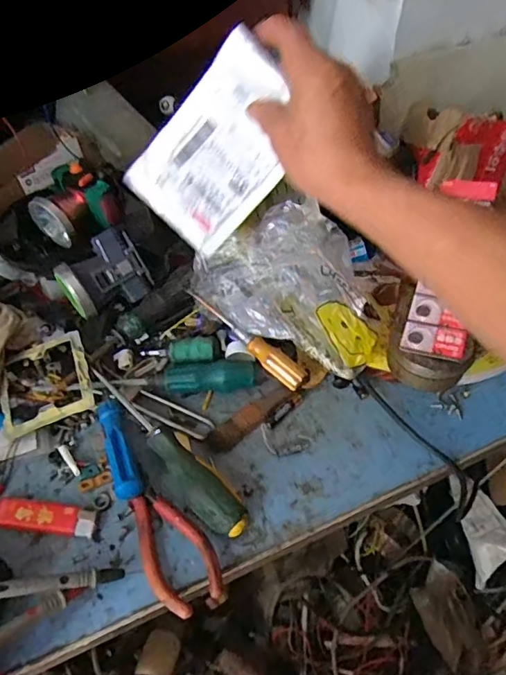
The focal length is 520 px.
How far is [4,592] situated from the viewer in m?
0.350

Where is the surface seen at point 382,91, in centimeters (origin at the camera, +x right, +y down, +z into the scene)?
(15.3, -29.1, 61.1)

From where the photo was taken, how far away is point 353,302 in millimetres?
436

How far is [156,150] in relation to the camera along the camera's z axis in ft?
1.555

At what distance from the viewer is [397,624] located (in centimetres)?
70.8

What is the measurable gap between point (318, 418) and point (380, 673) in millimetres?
460

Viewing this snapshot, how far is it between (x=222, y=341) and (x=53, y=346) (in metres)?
0.160

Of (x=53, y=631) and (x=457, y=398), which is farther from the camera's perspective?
(x=457, y=398)

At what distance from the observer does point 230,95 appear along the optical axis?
452mm

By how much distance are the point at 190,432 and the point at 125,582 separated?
12.9 cm

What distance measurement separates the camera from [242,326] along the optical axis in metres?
0.467

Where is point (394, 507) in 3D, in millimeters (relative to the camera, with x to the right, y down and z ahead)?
(207, 249, 756)

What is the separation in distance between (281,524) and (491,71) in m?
0.648

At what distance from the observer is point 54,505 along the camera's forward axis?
419mm

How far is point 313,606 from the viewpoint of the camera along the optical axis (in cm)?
70.1

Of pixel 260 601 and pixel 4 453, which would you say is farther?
pixel 260 601

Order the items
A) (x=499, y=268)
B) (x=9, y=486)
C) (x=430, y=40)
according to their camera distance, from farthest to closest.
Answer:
(x=430, y=40) → (x=9, y=486) → (x=499, y=268)

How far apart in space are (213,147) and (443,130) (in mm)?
291

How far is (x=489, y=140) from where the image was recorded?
2.022 ft

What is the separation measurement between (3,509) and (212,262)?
0.280 meters

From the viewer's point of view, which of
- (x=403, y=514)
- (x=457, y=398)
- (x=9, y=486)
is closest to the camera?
(x=9, y=486)

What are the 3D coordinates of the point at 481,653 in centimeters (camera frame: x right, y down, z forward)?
(32.4, 44.9, 73.3)

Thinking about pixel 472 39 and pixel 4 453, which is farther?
pixel 472 39
